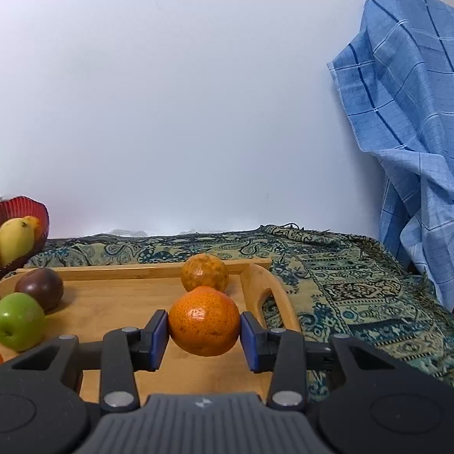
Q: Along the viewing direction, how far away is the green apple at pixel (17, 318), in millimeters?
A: Approximately 227mm
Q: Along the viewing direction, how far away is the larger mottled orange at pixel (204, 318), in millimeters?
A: Approximately 124mm
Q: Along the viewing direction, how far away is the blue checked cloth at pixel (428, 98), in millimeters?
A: Approximately 366mm
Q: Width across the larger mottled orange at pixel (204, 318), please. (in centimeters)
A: Approximately 3cm
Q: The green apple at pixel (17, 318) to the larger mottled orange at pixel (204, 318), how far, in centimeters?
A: Approximately 21cm
